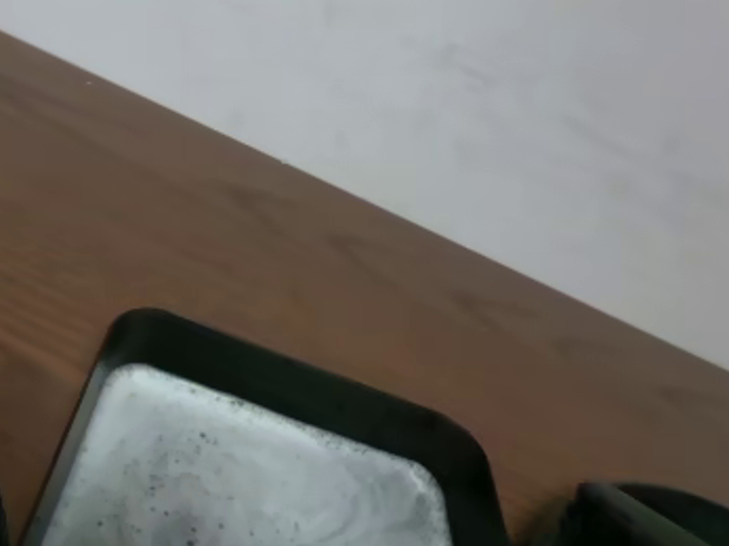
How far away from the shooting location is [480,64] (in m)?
0.559

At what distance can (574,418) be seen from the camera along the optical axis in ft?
1.596

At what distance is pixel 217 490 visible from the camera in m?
0.276

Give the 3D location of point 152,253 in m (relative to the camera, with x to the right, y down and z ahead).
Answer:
(-0.128, -0.012, 0.398)

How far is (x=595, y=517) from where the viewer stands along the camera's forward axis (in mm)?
91

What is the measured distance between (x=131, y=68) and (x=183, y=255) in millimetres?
231

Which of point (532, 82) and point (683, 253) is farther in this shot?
point (683, 253)

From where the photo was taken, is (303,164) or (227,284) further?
(303,164)

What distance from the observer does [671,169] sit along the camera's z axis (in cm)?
60.6

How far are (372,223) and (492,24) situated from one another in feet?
0.597

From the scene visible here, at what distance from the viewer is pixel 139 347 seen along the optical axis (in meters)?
0.307

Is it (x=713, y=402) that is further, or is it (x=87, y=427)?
(x=713, y=402)

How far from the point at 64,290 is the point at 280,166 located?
0.926ft

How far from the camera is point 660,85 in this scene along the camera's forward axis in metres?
0.571

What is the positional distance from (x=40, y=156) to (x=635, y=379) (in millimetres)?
487

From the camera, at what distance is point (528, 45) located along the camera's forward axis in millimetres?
553

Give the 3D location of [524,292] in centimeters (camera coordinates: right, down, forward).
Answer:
(13.8, 1.8, 62.0)

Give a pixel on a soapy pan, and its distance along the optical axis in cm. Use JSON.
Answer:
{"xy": [282, 513], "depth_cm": 28.4}
